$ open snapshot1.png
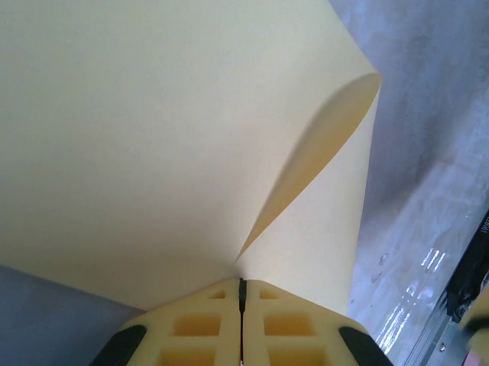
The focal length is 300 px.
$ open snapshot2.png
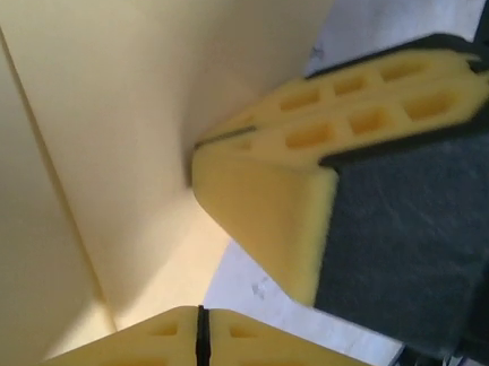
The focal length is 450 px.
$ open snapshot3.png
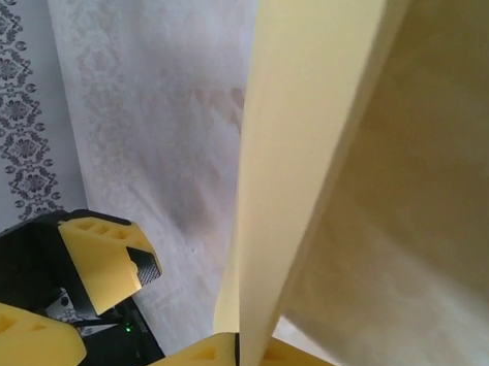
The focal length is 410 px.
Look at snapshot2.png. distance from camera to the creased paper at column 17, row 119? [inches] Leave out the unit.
3.0

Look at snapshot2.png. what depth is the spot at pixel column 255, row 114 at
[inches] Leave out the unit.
4.5

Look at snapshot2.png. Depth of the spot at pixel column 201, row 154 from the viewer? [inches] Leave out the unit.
4.2

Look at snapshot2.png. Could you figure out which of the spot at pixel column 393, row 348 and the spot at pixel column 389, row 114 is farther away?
spot at pixel column 393, row 348

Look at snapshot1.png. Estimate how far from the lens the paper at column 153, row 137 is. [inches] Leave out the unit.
2.6

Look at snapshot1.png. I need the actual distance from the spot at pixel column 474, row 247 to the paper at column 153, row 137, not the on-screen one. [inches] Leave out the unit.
14.3

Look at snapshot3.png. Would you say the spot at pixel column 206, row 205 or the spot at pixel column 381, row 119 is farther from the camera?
spot at pixel column 206, row 205

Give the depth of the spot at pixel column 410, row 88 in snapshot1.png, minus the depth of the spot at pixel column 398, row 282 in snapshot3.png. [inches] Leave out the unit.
1.0

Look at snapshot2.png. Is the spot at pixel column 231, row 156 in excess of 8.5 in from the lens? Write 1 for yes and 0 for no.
0

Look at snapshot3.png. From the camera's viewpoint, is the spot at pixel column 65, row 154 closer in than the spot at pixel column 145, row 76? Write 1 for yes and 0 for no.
0

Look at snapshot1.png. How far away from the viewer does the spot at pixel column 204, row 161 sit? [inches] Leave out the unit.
2.9

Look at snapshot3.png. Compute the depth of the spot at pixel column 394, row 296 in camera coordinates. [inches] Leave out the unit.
4.5

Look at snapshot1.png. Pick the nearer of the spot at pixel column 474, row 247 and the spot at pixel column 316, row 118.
spot at pixel column 316, row 118

